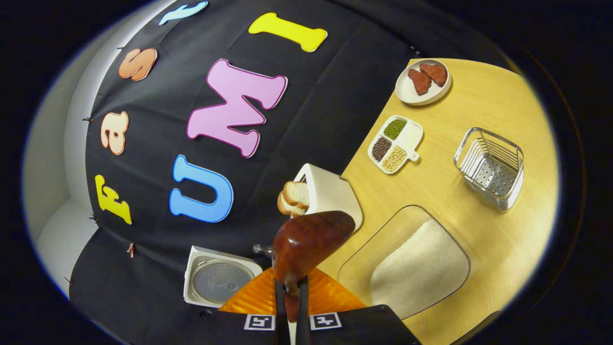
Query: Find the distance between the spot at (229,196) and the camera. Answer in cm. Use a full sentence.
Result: In this image, the depth of the spot at (229,196) is roughly 68.2 cm.
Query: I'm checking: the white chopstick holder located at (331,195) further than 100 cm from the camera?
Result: No
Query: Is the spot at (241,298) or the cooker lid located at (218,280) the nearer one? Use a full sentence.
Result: Comparing the spot at (241,298) with the cooker lid located at (218,280), the nearer to the camera is the spot at (241,298).
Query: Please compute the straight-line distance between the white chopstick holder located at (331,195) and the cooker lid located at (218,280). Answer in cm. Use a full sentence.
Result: Measured point to point, the white chopstick holder located at (331,195) and the cooker lid located at (218,280) are 41.6 cm apart.
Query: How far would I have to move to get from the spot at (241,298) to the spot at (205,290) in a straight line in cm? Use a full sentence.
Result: The distance from the spot at (241,298) to the spot at (205,290) is 47.6 cm.
